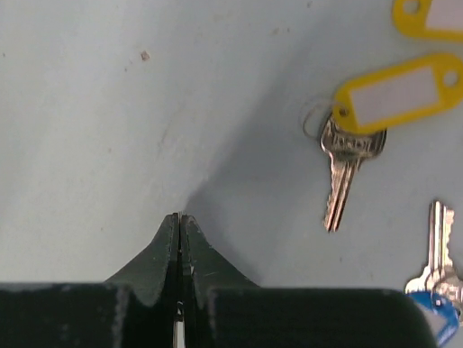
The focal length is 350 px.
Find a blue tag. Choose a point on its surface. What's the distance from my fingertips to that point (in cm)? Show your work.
Where the fingertips would meet: at (180, 223), depth: about 14.9 cm
Blue tag: at (440, 314), depth: about 14.4 cm
Ahead = object depth - fingertip depth = 14.4 - 14.9 = -0.5 cm
Right of the fingertips: about 10.8 cm
Down from the fingertips: about 3.7 cm
Total distance = sqrt(ahead^2 + right^2 + down^2) = sqrt((-0.5)^2 + 10.8^2 + 3.7^2) = 11.4 cm
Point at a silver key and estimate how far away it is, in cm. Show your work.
Pixel: (346, 149)
Opposite edges: (327, 230), (354, 134)
Apparent size = sqrt((354 - 327)^2 + (230 - 134)^2) = 100 px
True size: about 4.2 cm
Distance from the camera = focal length * true size / apparent size = 350 * 4.2 / 100 = 14.7 cm
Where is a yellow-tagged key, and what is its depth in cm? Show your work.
Pixel: (422, 87)
Opposite edges: (392, 66), (409, 121)
Apparent size = sqrt((409 - 392)^2 + (121 - 66)^2) = 58 px
True size: about 2.2 cm
Distance from the camera = focal length * true size / apparent size = 350 * 2.2 / 58 = 13.3 cm
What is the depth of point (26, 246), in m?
0.193
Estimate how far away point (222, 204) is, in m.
0.162
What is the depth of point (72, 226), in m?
0.183
